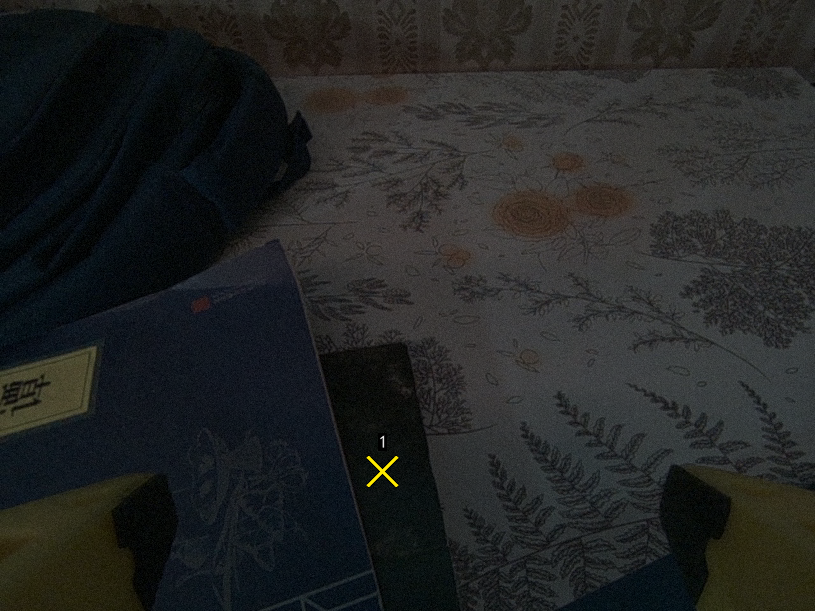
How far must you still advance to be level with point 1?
Point 1 is 5.1 cm ahead.
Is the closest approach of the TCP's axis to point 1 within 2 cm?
No.
